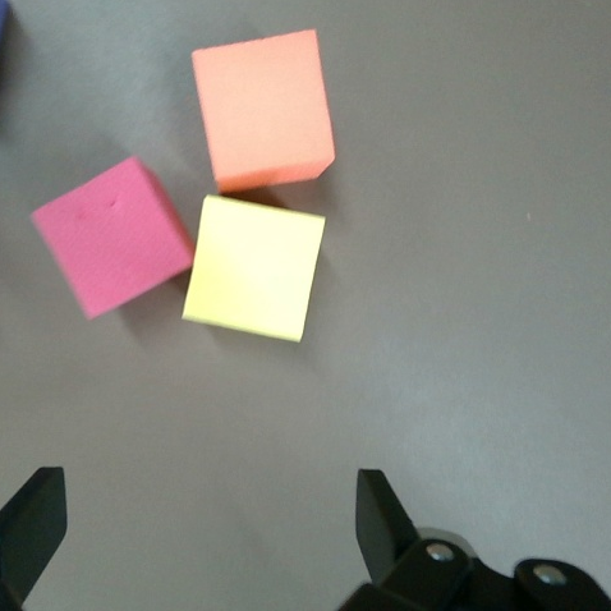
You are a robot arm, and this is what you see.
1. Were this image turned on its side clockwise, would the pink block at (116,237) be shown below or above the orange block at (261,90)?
above
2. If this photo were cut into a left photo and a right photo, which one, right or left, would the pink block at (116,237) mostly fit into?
left
